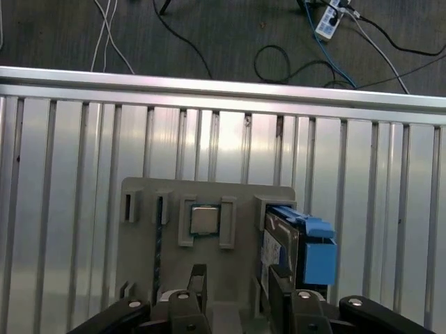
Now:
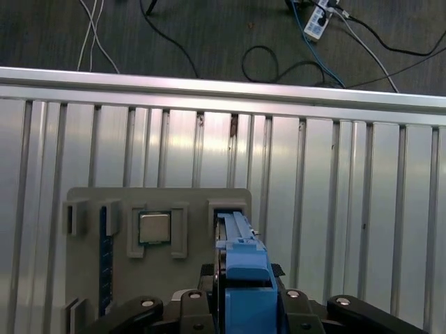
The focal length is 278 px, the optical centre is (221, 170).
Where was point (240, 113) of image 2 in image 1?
[285, 115]
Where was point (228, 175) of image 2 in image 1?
[275, 175]
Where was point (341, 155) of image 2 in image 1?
[379, 155]
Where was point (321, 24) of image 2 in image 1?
[332, 24]
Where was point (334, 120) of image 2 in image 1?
[373, 121]
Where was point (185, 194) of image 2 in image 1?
[235, 191]
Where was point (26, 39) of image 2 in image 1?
[40, 38]
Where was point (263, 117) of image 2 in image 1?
[306, 118]
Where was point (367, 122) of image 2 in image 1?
[404, 123]
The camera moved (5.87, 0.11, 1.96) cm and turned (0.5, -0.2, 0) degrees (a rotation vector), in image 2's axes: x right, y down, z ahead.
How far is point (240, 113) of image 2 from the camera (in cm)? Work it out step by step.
Match in image 1: (285, 115)
Lens distortion: small
Corrected for the turn = (285, 115) rotated by (-0.5, 0.2, 0) degrees = (286, 117)
Parallax in x = 286 - 240 = 46 px
Pixels from centre = 286 - 221 = 65 px
Depth = (focal length * move right - pixels from centre * move ahead) / parallax = (278 * 5.87 - 65 * 1.96) / 46 = (1631.86 - 127.4) / 46 = 1504.46 / 46 = 32.7 cm
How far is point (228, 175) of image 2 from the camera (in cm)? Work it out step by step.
Match in image 1: (275, 175)
Lens distortion: small
Corrected for the turn = (275, 175) rotated by (-0.5, 0.2, 0) degrees = (276, 177)
Parallax in x = 276 - 228 = 48 px
Pixels from centre = 276 - 221 = 55 px
Depth = (focal length * move right - pixels from centre * move ahead) / parallax = (278 * 5.87 - 55 * 1.96) / 48 = (1631.86 - 107.8) / 48 = 1524.06 / 48 = 31.8 cm
